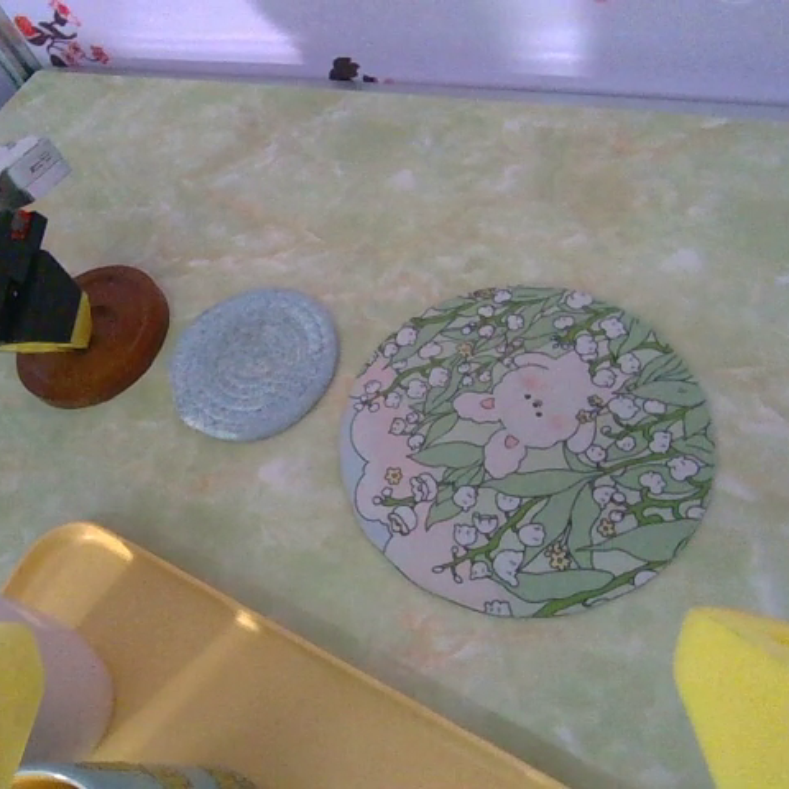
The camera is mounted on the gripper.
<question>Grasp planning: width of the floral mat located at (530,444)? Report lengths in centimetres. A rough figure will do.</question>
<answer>Probably around 18 cm.</answer>
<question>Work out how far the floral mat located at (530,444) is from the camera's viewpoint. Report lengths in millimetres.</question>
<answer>Around 315 mm.</answer>
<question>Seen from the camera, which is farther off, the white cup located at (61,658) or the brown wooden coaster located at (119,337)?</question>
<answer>It would be the brown wooden coaster.</answer>
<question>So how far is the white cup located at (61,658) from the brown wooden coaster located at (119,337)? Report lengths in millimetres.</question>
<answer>roughly 208 mm</answer>
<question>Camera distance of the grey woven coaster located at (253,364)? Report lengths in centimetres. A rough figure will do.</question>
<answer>That's 38 cm.</answer>
